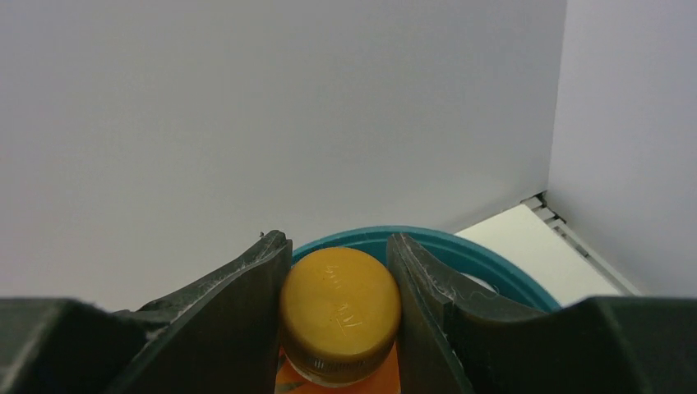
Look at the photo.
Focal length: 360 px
* **direct distance the point at (x=477, y=166)–the point at (x=298, y=140) (millimeters):** 270
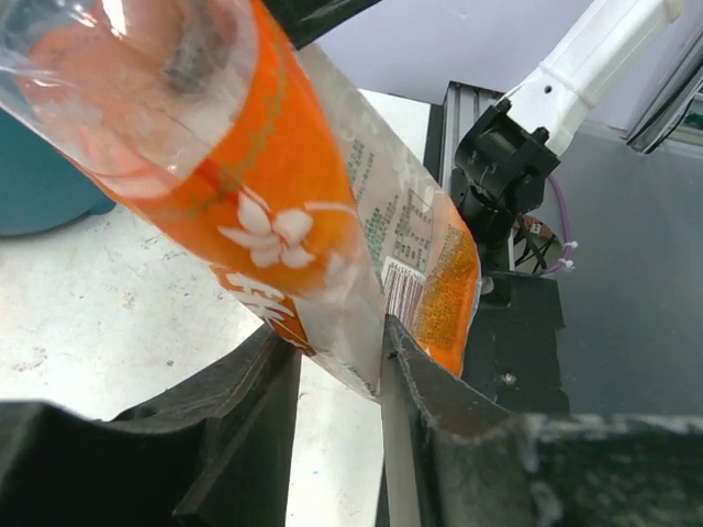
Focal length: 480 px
* **direct distance the point at (x=420, y=301)–the point at (x=95, y=295) (millimeters):** 371
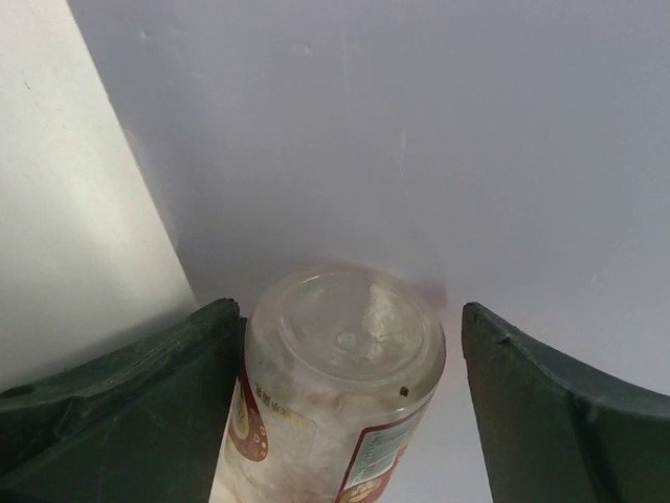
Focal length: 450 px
* **direct distance the point at (x=249, y=175)–the point at (x=198, y=322) (millimeters):** 42
